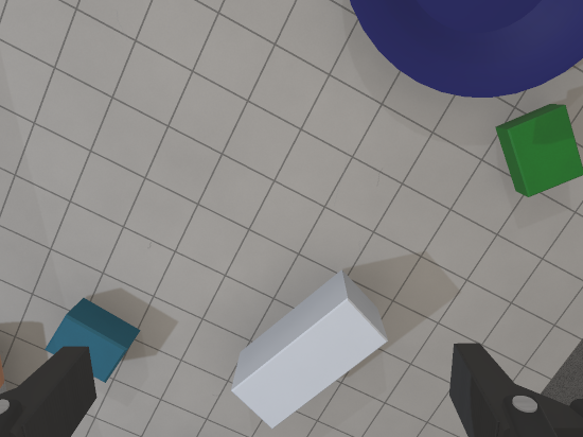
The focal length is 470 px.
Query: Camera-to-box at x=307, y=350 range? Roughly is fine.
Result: 24 cm
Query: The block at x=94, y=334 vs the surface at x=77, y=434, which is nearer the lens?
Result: the block at x=94, y=334
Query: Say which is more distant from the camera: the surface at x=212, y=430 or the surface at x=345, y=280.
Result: the surface at x=212, y=430
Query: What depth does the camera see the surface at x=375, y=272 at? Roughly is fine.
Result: 27 cm
